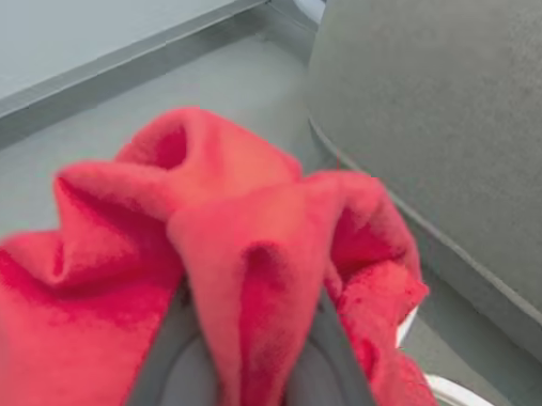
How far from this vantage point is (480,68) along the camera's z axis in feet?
1.07

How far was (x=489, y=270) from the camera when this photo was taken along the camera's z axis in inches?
15.59

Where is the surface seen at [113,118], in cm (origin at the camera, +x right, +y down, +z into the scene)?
(-18.7, -10.2, 61.0)

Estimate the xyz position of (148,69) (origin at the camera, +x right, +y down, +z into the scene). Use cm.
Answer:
(-16.0, -17.5, 67.0)

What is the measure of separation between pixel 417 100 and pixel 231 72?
37.0 cm

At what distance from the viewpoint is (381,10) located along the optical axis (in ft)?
1.20

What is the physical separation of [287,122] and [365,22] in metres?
0.27

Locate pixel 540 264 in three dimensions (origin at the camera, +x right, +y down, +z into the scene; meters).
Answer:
(0.180, 0.041, 0.359)

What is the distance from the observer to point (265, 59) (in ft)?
2.34

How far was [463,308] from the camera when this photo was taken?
0.52 m

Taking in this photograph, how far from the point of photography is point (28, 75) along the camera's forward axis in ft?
1.67

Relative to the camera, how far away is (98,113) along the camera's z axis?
611 mm

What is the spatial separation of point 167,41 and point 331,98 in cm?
27.3

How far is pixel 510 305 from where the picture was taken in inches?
15.72

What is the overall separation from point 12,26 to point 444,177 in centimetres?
39.7

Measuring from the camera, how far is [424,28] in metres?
0.34
